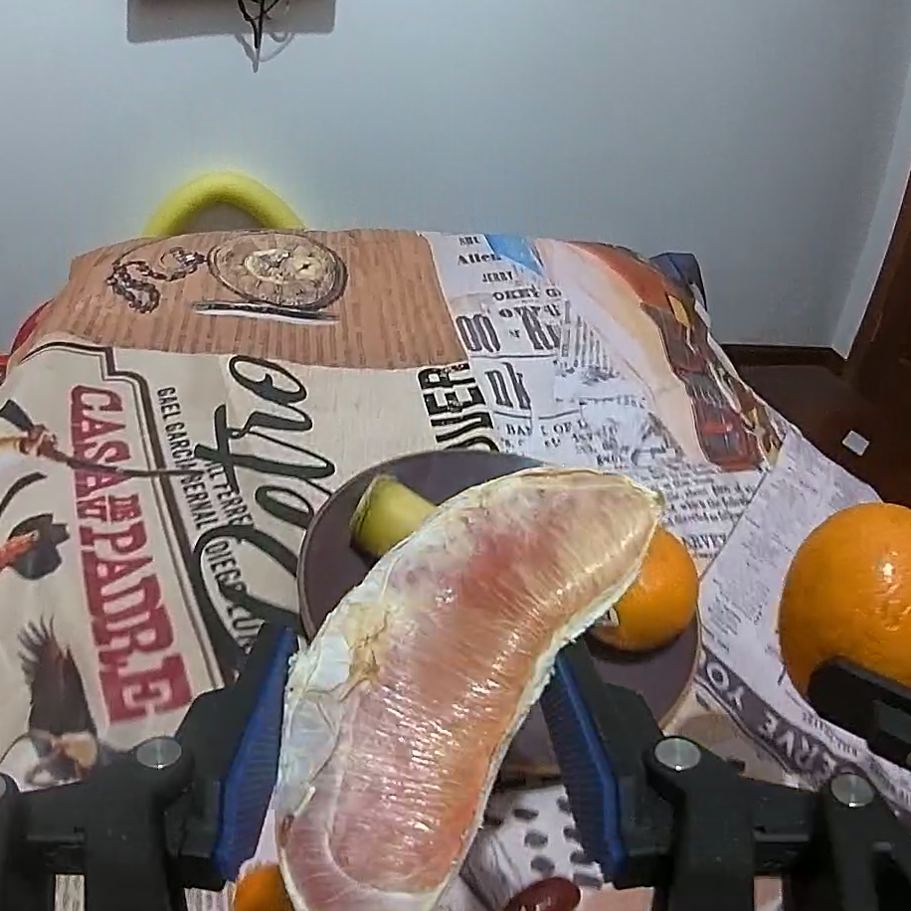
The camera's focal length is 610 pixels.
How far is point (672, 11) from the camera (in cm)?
104.4
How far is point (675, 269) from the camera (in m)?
1.327
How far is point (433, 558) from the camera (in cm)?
11.7
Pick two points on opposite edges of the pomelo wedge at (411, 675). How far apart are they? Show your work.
True span: about 4.0 cm
Opposite edges: (324, 623), (513, 737)
Span in the image = sqrt((513 - 324)^2 + (737 - 623)^2) = 221 px
